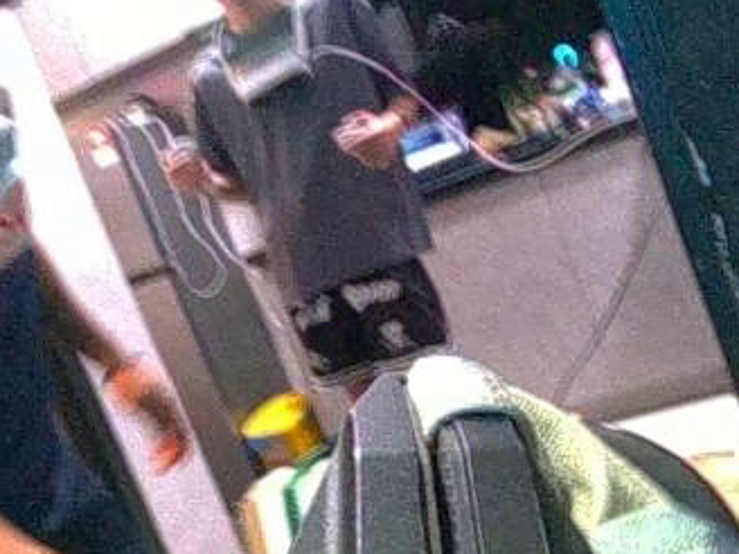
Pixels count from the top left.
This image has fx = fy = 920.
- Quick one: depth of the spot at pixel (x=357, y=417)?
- It's 9.0 centimetres away.
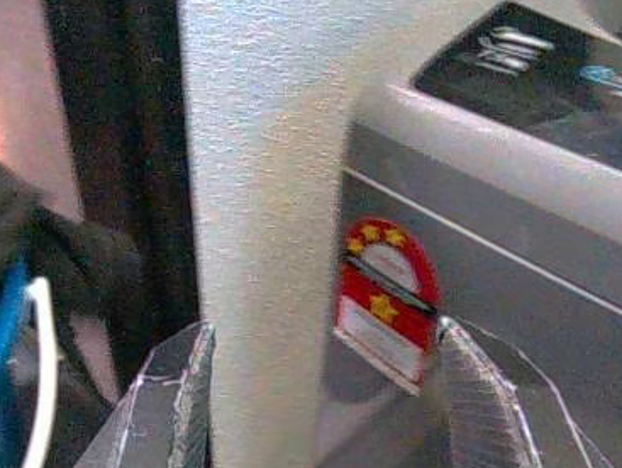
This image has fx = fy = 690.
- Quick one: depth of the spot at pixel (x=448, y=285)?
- It's 40.1 centimetres away.
